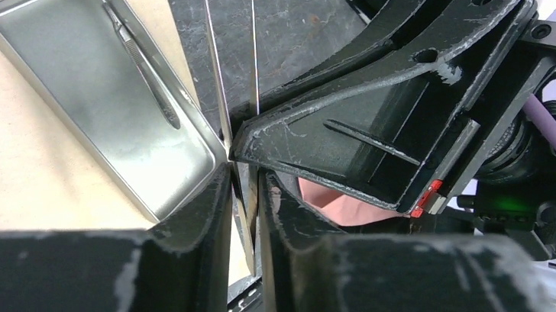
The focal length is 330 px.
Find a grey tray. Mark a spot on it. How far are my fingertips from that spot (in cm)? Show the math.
Where the fingertips would meet: pixel (245, 171), depth ≈ 14.9 cm
Grey tray: pixel (52, 33), depth ≈ 24.3 cm
Ahead = object depth - fingertip depth = 24.3 - 14.9 = 9.4 cm
Right of the fingertips ≈ -14.4 cm
Down from the fingertips ≈ -9.0 cm
Straight-line distance = √(ahead² + right² + down²) = √(9.4² + (-14.4)² + (-9.0)²) = 19.4 cm
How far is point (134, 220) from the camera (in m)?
0.274
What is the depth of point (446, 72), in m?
0.130
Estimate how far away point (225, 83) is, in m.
0.345
